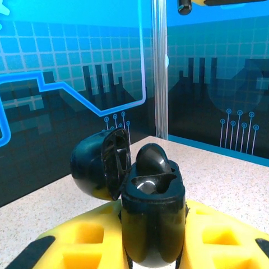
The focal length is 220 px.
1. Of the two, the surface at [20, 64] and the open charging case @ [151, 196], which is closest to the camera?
the open charging case @ [151, 196]
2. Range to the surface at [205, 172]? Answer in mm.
around 605mm
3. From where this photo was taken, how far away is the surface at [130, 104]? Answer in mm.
around 782mm
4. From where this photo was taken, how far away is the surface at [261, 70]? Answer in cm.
around 60.2cm
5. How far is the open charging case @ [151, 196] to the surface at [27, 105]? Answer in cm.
around 55.3cm
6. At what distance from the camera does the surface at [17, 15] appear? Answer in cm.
around 48.9cm
